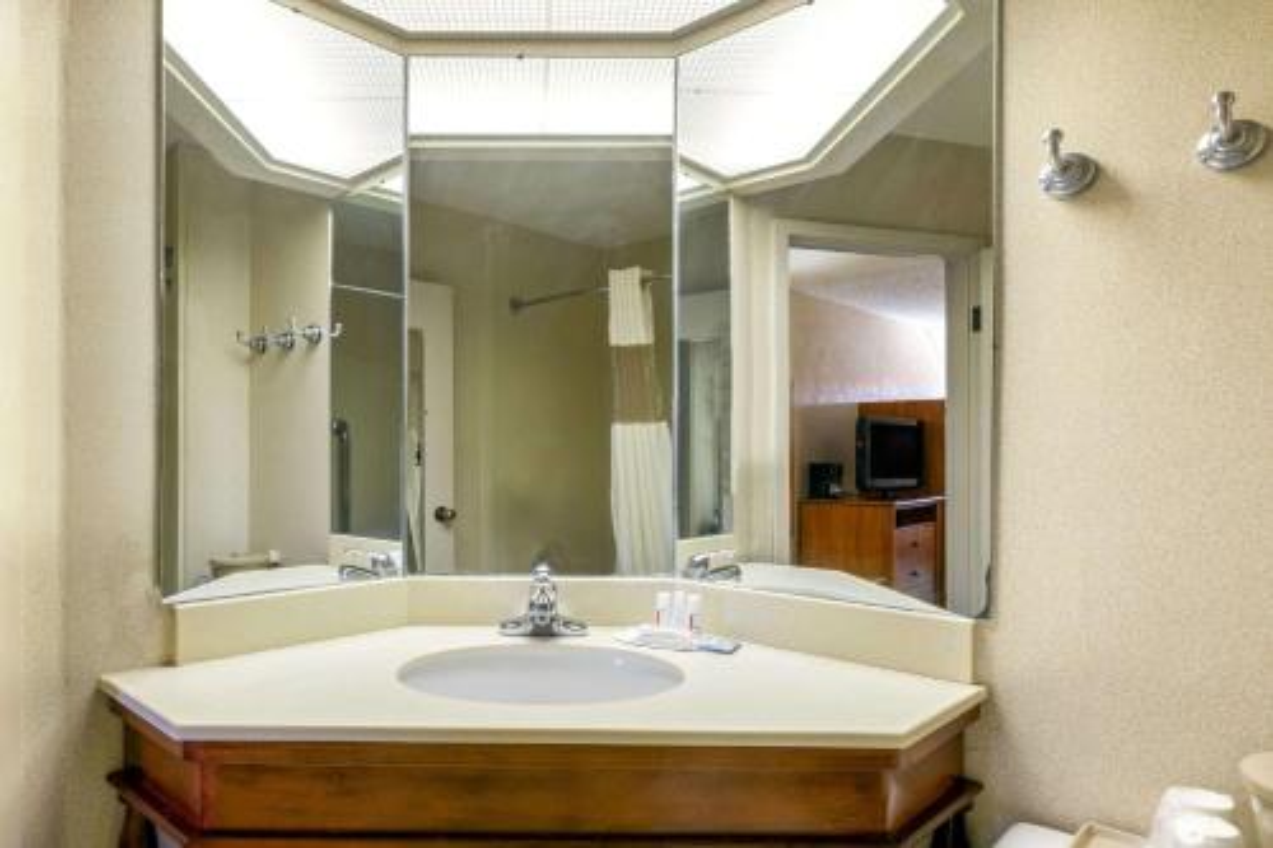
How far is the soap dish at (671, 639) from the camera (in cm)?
158.8
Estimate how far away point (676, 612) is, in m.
1.640
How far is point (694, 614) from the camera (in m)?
1.634
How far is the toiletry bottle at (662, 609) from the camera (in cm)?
165.8
